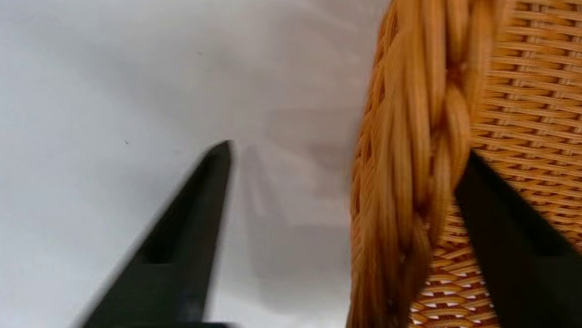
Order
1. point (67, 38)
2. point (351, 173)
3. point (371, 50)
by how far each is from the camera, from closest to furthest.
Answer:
point (67, 38) → point (371, 50) → point (351, 173)

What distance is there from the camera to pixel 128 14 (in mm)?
127

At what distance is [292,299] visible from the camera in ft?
0.637

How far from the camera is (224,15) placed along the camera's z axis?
132 millimetres

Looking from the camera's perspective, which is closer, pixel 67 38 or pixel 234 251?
pixel 67 38

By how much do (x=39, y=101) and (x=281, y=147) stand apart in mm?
90

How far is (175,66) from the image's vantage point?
136mm

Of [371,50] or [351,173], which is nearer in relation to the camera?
[371,50]

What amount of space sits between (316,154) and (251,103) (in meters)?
0.038

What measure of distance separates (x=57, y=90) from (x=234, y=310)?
0.130 m

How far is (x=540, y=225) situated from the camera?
80 millimetres

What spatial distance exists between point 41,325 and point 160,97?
0.122 m

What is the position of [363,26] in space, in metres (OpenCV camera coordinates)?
(0.030, -0.056, 0.143)

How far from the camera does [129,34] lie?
5.09 inches

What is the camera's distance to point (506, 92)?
136 millimetres

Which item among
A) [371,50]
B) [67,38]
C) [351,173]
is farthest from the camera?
[351,173]

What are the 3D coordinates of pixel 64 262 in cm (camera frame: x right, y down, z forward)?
(-9.8, 4.3, 15.9)

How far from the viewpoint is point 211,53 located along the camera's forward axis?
137 mm

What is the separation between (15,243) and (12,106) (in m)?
0.058

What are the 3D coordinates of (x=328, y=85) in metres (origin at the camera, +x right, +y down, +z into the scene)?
(0.016, -0.033, 0.150)

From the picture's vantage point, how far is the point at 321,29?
0.141 metres

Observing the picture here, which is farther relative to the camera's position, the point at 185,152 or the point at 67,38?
the point at 185,152

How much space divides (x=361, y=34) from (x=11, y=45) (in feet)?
0.408
